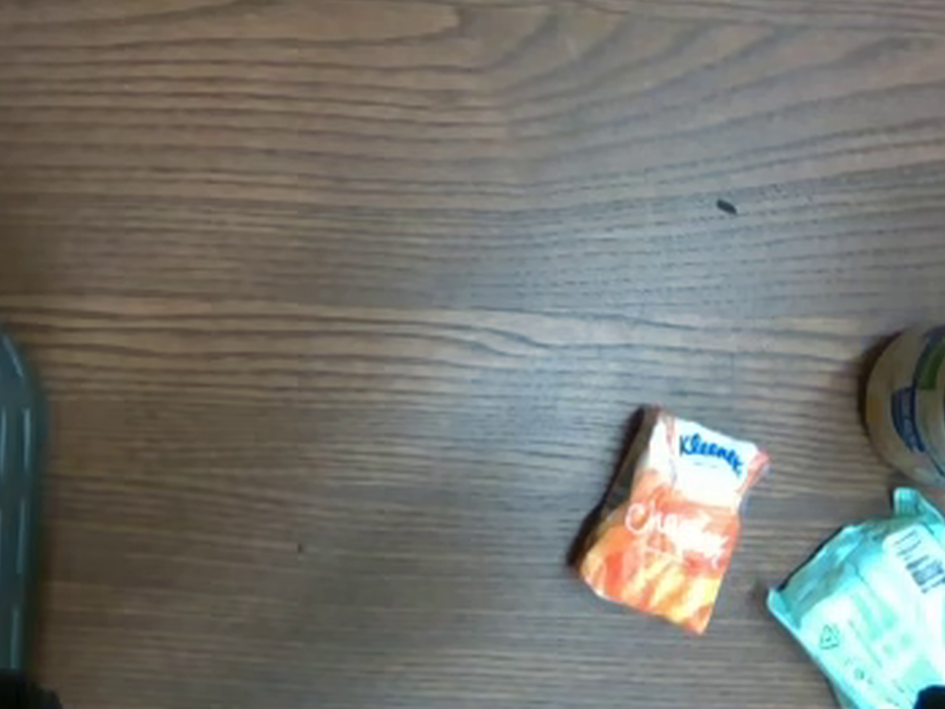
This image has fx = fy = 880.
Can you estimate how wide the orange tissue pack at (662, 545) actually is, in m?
0.049m

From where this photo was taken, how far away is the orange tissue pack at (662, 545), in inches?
12.9in

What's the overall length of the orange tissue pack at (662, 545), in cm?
7.2cm

